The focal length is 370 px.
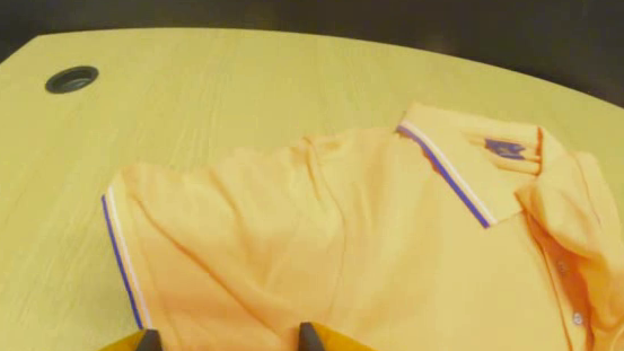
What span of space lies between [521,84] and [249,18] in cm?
38.7

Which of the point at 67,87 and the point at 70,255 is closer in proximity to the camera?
the point at 70,255

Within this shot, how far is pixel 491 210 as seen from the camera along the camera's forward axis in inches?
9.11

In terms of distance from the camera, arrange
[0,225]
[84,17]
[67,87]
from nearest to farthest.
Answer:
1. [0,225]
2. [67,87]
3. [84,17]

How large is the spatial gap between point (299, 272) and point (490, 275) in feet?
0.397

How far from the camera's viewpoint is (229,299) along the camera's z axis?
0.154m

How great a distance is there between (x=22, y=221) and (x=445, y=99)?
39.3cm

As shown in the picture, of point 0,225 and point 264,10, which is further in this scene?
point 264,10

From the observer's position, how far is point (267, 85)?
1.071ft

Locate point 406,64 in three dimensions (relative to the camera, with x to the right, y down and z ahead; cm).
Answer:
(11.8, -14.7, 40.5)

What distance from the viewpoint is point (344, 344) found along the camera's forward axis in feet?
0.431

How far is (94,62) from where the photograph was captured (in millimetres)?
325

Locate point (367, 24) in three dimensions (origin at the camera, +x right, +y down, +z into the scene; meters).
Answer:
(0.081, -0.220, 0.431)

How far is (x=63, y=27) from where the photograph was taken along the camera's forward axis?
0.389m

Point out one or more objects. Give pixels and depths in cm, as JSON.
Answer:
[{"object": "orange shirt", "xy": [363, 263], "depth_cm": 18.4}]

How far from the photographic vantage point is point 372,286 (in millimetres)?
177

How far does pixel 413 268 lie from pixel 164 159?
0.180m

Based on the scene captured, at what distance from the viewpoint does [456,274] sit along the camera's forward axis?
193 millimetres
